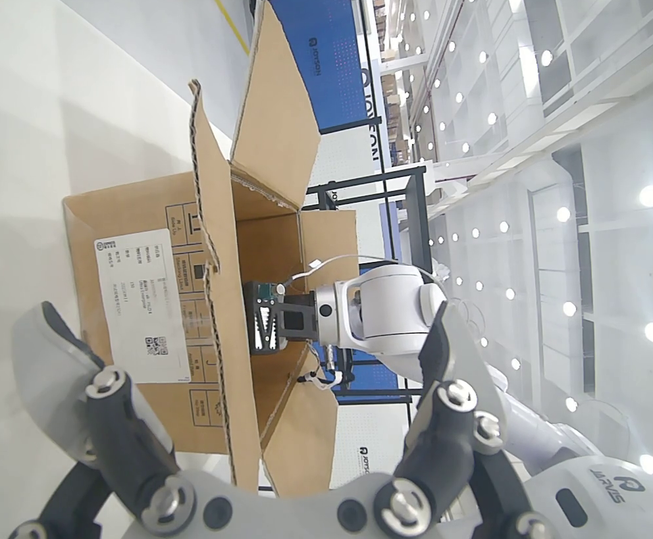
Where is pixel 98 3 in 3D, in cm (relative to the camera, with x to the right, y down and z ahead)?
(-88.6, -105.8, 112.3)

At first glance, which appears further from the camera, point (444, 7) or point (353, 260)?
point (444, 7)

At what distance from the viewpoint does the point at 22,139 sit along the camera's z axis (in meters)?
0.219

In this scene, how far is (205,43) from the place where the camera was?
2081mm

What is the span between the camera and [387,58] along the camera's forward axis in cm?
500.0

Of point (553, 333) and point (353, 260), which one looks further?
point (553, 333)

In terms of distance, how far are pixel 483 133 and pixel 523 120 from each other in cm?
69.3

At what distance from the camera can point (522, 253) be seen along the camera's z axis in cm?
524.9

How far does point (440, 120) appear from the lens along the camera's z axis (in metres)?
5.507

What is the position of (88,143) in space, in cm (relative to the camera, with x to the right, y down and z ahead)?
(-23.5, -12.7, 28.7)

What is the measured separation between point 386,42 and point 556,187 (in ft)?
10.583

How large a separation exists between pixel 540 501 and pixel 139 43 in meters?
2.035

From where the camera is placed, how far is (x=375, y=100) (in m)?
3.306

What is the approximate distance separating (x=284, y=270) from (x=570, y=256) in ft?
18.152

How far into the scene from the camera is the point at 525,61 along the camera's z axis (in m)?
4.371

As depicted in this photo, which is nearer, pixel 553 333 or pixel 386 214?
pixel 386 214

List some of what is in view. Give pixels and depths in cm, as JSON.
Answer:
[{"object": "box", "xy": [145, 307], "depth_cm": 23.2}]

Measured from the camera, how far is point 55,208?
0.242m
